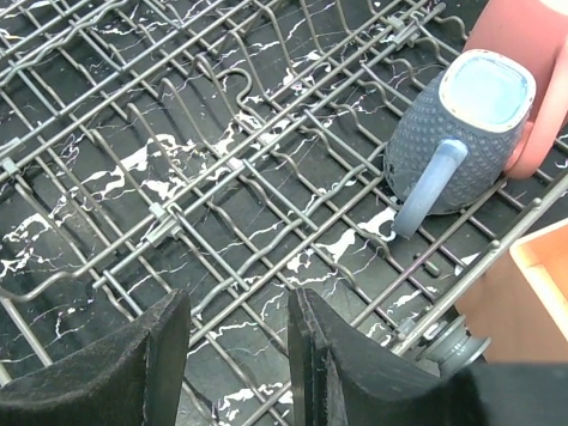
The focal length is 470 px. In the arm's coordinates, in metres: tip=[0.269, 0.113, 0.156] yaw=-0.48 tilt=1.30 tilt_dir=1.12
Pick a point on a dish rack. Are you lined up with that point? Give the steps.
Dish rack: at (182, 114)
Where the gripper would land, going straight down: (266, 370)
Gap right in the image: about -0.060 m
Gap up in the image: about 0.187 m
Image right, in the arm's axes = (cos(yaw), sin(yaw)) = (cos(-0.48), sin(-0.48)) = (0.887, -0.462)
Image up, in the arm's axes = (-sin(yaw), cos(yaw)) = (0.462, 0.887)
Move = gap right * image right + gap up * image up = -0.060 * (0.887, -0.462) + 0.187 * (0.462, 0.887) = (0.033, 0.194) m
Target = tip + move = (0.269, 0.113) + (0.033, 0.194) = (0.302, 0.307) m
Distance to move = sqrt(0.033^2 + 0.194^2) = 0.197 m
Lined up (within 0.02 m)? 0.197 >= 0.02, so no
